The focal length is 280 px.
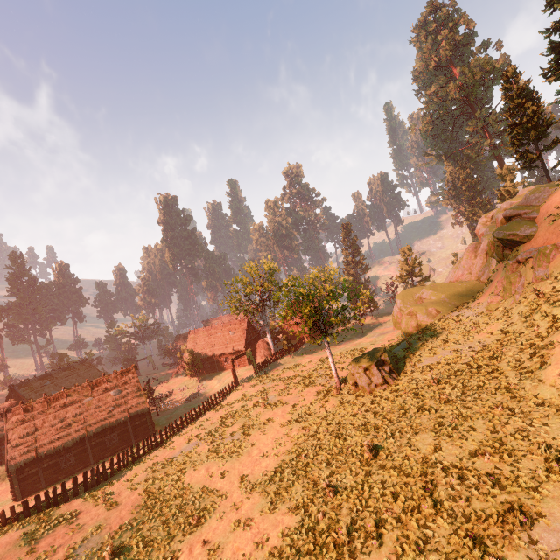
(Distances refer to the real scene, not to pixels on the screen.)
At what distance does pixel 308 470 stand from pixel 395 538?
670 centimetres

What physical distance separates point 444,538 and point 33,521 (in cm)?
2317

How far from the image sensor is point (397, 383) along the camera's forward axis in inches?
788

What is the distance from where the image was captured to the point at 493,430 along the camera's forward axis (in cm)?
1190

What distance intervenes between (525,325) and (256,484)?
19.0 metres

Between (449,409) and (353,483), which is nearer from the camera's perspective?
(353,483)

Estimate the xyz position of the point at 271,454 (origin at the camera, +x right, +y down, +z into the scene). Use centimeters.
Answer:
(-56, 1177, 1888)

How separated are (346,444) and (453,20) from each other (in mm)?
87944

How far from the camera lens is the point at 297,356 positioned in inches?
1719

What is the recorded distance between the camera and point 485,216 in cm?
4241

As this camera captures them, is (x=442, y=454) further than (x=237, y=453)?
No

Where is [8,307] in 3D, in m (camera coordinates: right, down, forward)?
(-69.74, 7.08, 71.88)

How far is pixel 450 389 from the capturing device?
53.2 feet

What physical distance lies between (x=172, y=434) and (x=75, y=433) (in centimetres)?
1100

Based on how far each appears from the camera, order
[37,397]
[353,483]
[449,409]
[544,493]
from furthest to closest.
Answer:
1. [37,397]
2. [449,409]
3. [353,483]
4. [544,493]

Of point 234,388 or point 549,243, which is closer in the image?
point 549,243

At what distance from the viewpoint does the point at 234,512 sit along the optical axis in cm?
1527

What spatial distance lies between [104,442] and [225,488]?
823 inches

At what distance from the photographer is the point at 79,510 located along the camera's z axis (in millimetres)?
17797

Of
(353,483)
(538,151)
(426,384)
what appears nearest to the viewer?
(353,483)

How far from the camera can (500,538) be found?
8.38 m

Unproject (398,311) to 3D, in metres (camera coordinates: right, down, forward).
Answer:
(16.59, 4.47, 39.19)

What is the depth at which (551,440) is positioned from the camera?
1038 centimetres
